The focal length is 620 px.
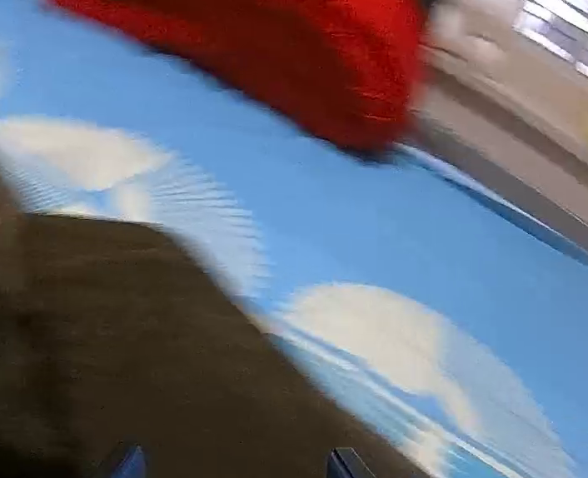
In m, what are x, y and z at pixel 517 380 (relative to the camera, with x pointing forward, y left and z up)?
(0.488, -0.189, -0.114)

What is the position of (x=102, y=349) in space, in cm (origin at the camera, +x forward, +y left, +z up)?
(21.4, 6.9, -3.9)

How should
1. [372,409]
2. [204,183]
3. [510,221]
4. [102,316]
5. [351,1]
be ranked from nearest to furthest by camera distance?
[102,316] → [372,409] → [204,183] → [351,1] → [510,221]

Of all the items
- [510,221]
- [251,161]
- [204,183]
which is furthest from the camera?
[510,221]

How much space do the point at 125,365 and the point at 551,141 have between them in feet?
3.917

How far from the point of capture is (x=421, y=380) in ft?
1.401

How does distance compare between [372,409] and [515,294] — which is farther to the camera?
[515,294]

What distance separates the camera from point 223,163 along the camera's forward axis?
1.938 ft

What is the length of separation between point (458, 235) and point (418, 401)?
354 millimetres

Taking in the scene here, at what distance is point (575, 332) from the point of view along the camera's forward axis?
64.4 centimetres

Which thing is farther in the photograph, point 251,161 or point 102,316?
point 251,161

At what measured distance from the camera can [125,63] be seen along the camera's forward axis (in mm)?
725

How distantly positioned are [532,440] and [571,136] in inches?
37.29

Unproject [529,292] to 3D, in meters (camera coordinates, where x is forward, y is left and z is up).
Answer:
(0.671, -0.268, -0.055)

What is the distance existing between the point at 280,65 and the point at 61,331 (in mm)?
665

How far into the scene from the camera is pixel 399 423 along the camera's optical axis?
374 mm

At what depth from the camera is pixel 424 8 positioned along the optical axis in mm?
950

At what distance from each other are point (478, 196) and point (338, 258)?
0.453 m

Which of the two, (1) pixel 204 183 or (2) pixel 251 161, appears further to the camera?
(2) pixel 251 161

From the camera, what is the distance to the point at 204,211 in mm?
496

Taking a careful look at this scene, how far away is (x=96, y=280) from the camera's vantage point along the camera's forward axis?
23.4 centimetres

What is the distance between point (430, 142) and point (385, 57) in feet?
0.952

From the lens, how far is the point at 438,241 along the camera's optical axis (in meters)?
0.671
